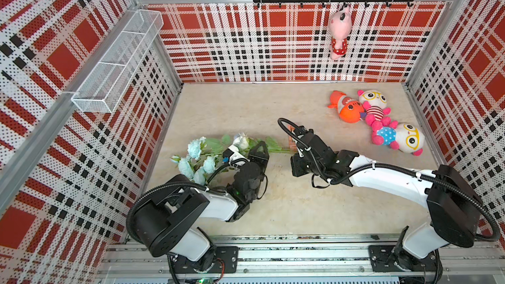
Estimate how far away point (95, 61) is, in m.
0.705
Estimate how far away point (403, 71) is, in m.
1.223
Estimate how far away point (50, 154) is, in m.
0.594
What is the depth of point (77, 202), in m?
0.666
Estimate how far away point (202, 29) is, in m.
1.044
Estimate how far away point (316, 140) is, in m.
0.642
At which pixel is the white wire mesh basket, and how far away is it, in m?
(105, 85), 0.710 m
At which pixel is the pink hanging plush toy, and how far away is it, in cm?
(340, 22), 91.6 cm
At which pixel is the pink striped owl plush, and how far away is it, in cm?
(375, 103), 106.4 cm
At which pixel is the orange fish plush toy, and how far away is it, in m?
(350, 110), 1.013 m
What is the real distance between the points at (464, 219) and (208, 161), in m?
0.686
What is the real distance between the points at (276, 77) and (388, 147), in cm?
63.2
